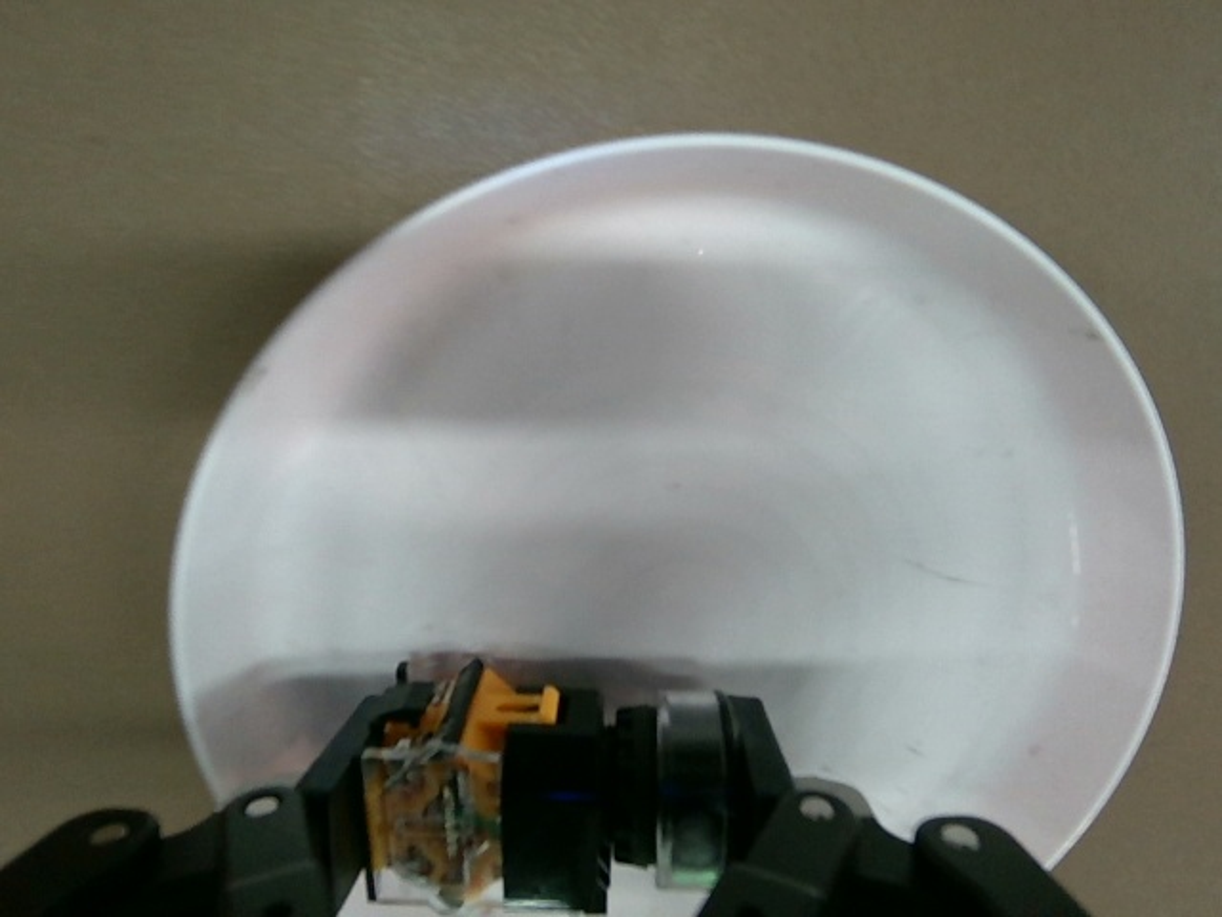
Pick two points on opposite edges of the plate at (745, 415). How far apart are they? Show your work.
Real size ≈ 16.8 cm
Edge pixels: (206, 446), (1181, 521)
Size in the image = √((1181 − 206)² + (521 − 446)²) = 978 px
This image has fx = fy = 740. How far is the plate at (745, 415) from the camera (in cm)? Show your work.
Depth = focal length × real size / size in the image = 740 × 16.8 / 978 = 12.7 cm
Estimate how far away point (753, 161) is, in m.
0.115
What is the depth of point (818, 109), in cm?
13.0
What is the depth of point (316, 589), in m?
0.143
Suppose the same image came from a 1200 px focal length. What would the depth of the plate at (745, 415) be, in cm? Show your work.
Depth = focal length × real size / size in the image = 1200 × 16.8 / 978 = 20.6 cm
